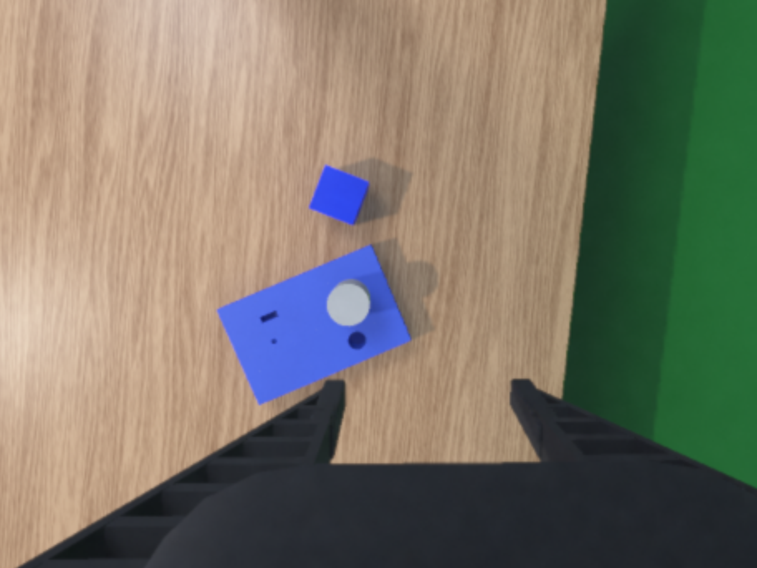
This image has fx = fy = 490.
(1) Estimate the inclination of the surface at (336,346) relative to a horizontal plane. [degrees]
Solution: 0°
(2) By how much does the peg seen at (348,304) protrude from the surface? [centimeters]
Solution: 4.2 cm
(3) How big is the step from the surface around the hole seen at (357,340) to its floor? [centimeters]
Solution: 2.3 cm
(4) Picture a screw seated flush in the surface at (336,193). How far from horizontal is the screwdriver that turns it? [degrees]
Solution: 90°
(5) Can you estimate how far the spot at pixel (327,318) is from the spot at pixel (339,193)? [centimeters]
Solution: 12.5 cm
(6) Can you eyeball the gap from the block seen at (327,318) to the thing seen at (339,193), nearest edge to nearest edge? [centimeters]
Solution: 2.5 cm
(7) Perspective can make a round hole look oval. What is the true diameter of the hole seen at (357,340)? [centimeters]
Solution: 1.8 cm
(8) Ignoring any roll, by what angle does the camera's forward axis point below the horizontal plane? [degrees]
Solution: 84°
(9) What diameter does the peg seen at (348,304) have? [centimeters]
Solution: 3.9 cm
